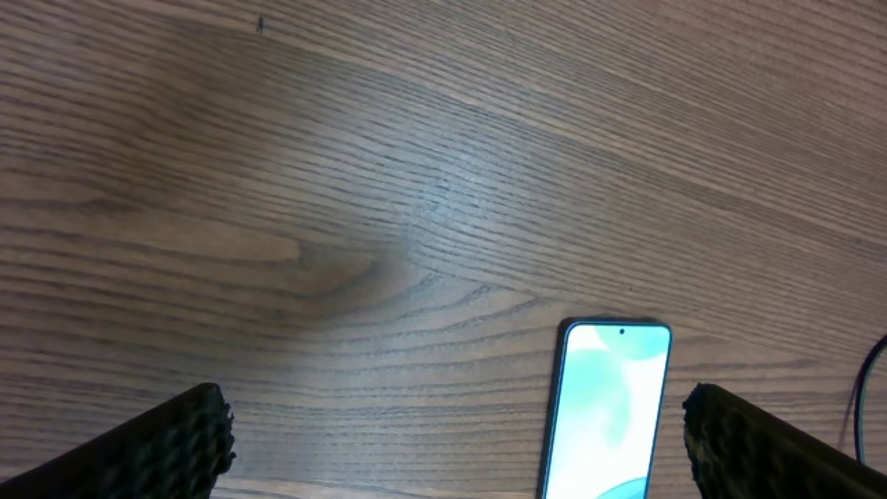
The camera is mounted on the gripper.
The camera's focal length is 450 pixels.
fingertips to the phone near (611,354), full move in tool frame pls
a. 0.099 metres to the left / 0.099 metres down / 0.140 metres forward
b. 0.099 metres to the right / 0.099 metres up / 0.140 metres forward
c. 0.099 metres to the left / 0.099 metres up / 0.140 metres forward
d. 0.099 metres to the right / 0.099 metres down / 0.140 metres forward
d.
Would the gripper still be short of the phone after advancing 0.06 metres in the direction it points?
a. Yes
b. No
a.
